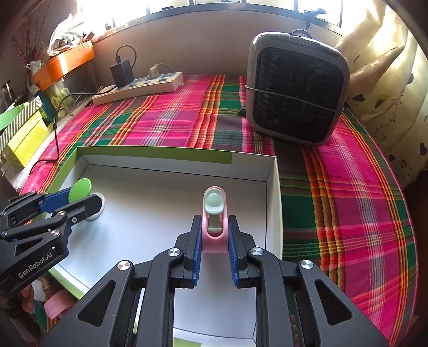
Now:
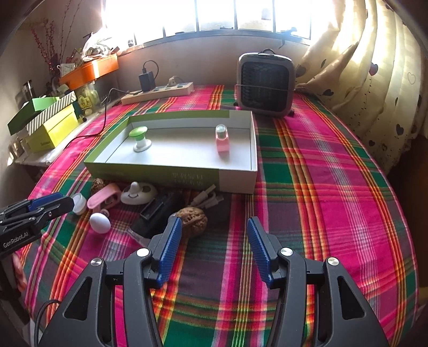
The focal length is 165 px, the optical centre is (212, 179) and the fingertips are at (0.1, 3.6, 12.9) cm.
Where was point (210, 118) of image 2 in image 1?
[199, 162]
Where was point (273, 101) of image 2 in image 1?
[308, 122]
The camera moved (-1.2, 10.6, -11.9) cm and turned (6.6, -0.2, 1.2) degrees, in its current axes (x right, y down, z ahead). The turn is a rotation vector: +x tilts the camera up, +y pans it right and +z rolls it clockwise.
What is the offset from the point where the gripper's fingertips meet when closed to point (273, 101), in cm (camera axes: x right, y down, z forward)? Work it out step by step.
Same point in image 1: (308, 122)
Lens distortion: too large to triangulate
Depth by eye ≈ 28.0 cm
Right of the camera ≈ 11.9 cm
Down from the camera ≈ -15.3 cm
Offset = (right, down, depth) - fingertips = (11.9, -15.3, 28.0) - (0.1, 3.6, 12.9) = (11.8, -18.9, 15.1) cm
Between the fingers? no
